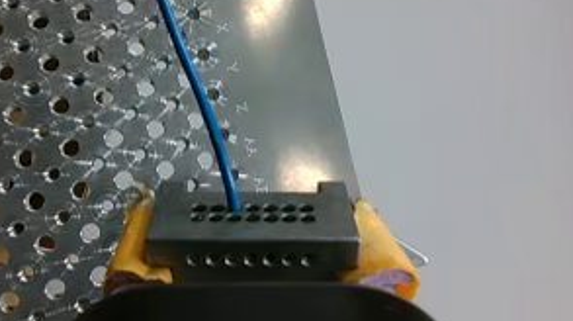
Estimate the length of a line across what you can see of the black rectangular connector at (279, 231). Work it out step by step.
Real size ≈ 3.9 cm
Edge pixels: (149, 231), (356, 231)
Size in pixels = 356 − 149 = 207 px
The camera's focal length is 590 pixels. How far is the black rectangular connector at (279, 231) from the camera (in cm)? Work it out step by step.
Distance from the camera = focal length × real size ÷ size in pixels = 590 × 3.9 ÷ 207 = 11.1 cm
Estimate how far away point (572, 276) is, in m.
0.340
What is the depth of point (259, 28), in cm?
29.0
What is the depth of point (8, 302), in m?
0.261
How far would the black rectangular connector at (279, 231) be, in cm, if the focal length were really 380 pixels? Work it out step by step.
Distance from the camera = focal length × real size ÷ size in pixels = 380 × 3.9 ÷ 207 = 7.2 cm
